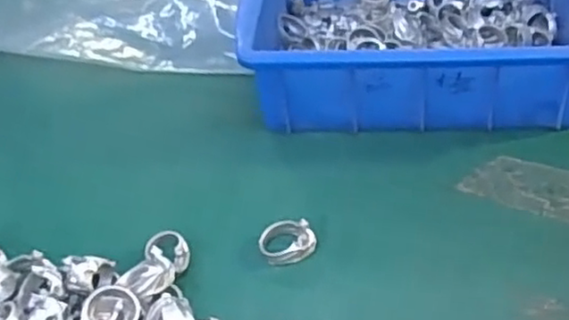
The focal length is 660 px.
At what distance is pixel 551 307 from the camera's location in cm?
34.6

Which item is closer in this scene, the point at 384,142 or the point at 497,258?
the point at 497,258

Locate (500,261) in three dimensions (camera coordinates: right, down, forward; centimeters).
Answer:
(12.7, 6.0, 37.3)

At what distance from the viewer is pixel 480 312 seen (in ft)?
1.166

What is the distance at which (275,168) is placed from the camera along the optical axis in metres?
0.451

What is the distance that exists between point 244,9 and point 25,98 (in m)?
0.200

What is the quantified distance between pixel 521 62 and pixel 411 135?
92 millimetres

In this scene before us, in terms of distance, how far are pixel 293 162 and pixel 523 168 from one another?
0.508ft

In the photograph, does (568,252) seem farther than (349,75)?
No

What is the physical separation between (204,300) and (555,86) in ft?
0.835

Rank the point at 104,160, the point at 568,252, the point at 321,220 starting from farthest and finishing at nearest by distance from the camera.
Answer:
1. the point at 104,160
2. the point at 321,220
3. the point at 568,252

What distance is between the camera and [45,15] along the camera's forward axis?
603 millimetres

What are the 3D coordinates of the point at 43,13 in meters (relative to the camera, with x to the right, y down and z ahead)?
(-0.202, -0.124, 0.602)

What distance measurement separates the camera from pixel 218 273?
39.4cm

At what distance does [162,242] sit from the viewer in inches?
15.57

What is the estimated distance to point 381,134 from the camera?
45.6 centimetres

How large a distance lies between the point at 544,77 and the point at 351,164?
0.452 feet

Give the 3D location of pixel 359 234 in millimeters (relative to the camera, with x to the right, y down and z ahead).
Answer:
(46, 46, 398)

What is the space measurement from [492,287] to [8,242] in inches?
11.64

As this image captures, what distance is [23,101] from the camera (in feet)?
1.777

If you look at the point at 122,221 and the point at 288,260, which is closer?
the point at 288,260

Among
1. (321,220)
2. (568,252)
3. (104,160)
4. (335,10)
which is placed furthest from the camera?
(335,10)

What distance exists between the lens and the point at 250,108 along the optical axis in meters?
0.495
